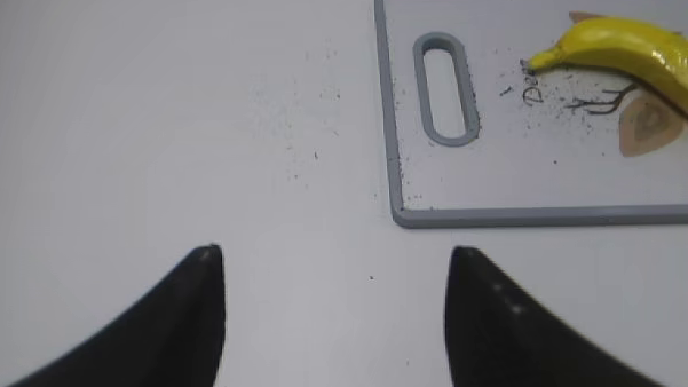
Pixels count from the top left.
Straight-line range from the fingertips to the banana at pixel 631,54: 14.7 inches.
